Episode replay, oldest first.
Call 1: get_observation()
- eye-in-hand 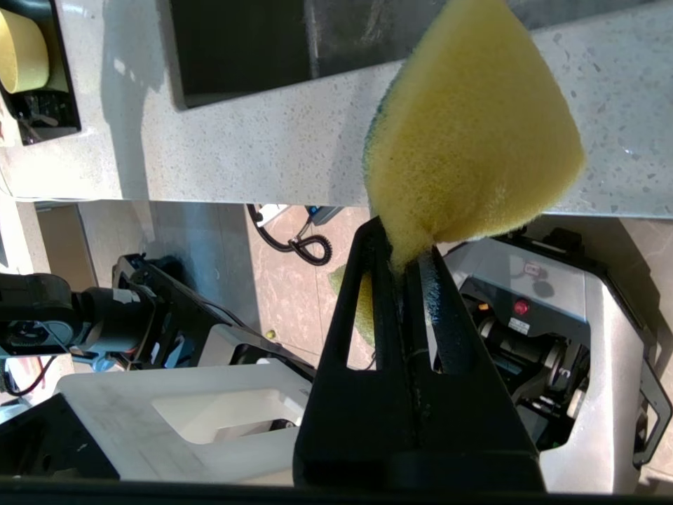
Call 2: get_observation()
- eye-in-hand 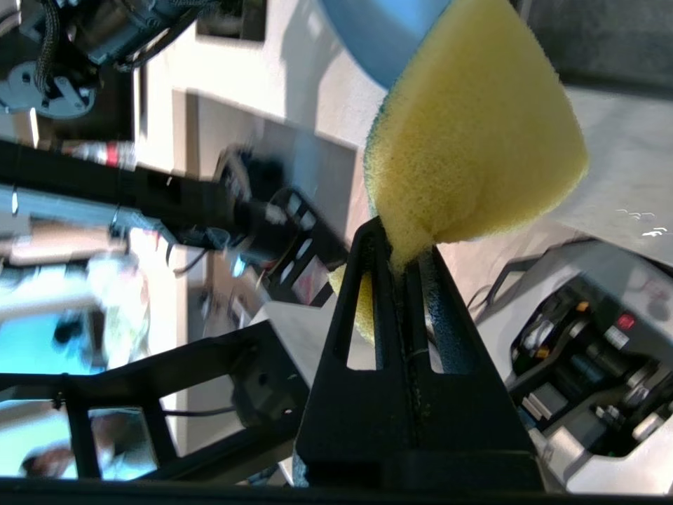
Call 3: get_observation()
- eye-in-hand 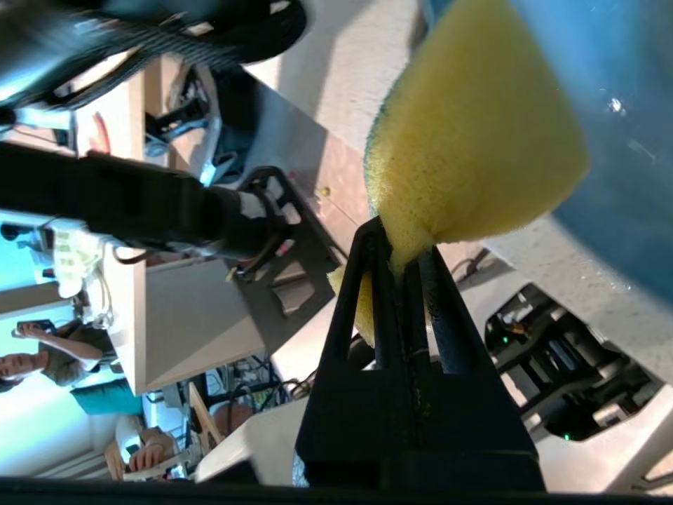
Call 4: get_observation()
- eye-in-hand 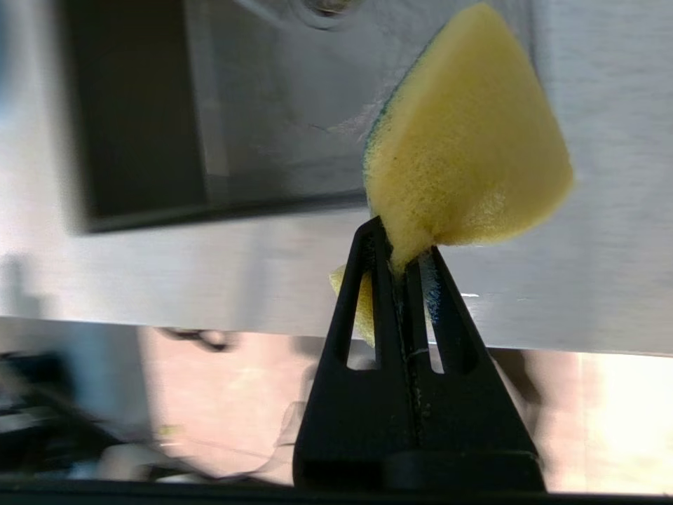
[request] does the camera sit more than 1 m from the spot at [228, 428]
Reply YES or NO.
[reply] YES
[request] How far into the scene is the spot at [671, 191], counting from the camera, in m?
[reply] 0.235 m
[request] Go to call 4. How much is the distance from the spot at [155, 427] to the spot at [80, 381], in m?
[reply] 0.563 m
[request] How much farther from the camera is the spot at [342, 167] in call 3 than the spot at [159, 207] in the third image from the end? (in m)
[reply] 1.459 m
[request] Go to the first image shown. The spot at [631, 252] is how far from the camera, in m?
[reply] 1.041 m
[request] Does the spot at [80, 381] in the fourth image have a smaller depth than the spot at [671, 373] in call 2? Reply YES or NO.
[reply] NO
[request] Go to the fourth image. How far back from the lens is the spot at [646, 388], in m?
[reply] 1.054 m
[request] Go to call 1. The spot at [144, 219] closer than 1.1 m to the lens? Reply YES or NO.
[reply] NO
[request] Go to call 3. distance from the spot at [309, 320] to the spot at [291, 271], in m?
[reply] 0.073 m
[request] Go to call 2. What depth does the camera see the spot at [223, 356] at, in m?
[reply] 0.358 m
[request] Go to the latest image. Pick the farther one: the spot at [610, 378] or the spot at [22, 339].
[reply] the spot at [22, 339]
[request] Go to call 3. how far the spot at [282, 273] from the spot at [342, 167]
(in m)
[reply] 1.485 m
